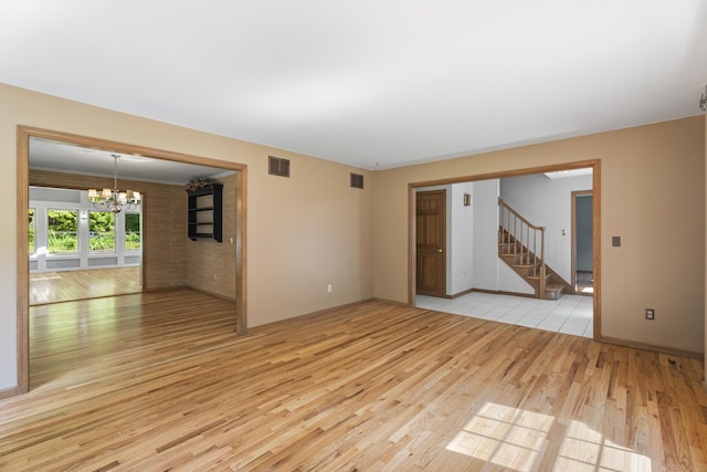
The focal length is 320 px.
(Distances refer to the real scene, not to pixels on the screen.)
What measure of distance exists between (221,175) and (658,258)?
22.5ft

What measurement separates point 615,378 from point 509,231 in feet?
18.0

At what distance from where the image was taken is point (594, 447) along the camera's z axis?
199cm

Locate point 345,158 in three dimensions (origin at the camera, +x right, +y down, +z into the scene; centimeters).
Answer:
(-14, -128, 536)

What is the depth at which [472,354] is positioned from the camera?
355 cm

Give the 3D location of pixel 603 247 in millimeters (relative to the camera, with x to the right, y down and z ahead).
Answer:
(3019, 133, 3908)

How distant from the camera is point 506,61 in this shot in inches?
91.4

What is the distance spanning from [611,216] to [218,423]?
459 centimetres

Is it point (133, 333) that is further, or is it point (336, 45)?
point (133, 333)

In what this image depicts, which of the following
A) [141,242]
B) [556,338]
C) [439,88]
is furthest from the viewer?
[141,242]

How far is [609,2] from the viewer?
174cm

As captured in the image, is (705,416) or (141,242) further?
(141,242)

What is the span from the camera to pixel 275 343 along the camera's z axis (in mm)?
3883

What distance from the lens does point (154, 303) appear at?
20.1 feet

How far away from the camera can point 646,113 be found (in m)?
3.29

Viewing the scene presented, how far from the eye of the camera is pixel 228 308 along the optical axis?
5734mm

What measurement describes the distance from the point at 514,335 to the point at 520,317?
1036mm

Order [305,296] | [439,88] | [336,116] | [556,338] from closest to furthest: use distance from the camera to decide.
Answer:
1. [439,88]
2. [336,116]
3. [556,338]
4. [305,296]

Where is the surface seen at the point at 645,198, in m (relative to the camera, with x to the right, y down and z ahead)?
(3.29, -0.42, 3.65)

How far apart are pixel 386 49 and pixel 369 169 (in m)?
4.00

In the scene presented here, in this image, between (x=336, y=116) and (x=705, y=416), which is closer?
(x=705, y=416)

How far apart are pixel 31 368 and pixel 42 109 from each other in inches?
96.9

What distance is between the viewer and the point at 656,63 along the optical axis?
2336mm
